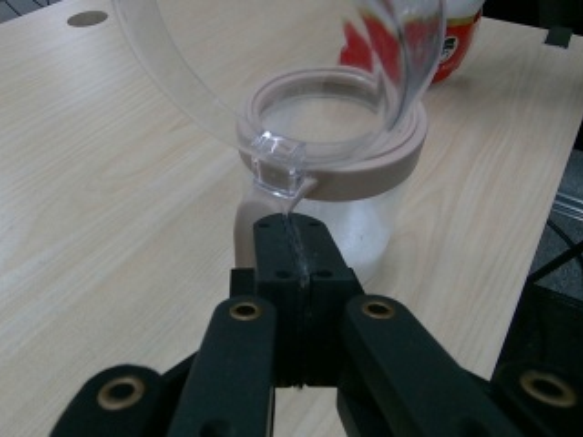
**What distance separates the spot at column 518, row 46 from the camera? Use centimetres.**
Estimated at 42.4 cm.

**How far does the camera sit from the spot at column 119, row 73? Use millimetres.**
Around 366 mm.

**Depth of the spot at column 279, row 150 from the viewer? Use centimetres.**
It's roughly 13.1 cm from the lens.

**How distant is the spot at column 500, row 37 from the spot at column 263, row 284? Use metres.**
It comes to 0.471 m.

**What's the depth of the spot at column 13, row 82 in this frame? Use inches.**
Estimated at 13.7 in.

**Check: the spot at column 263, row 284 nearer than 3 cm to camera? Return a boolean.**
False

